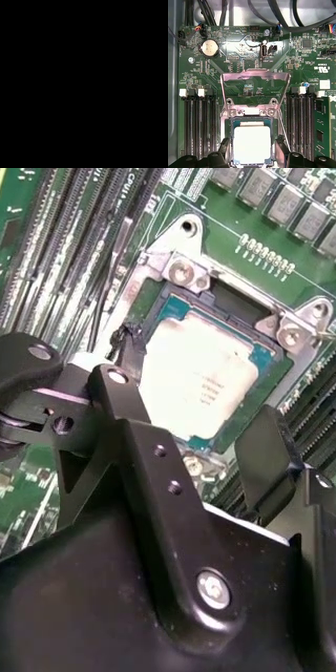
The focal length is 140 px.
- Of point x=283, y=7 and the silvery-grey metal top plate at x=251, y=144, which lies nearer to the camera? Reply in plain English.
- The silvery-grey metal top plate at x=251, y=144, I think.
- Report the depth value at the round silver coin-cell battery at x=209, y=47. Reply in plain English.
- About 166 mm from the camera.
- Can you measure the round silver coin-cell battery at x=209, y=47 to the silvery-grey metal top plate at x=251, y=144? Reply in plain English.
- Just about 126 mm.
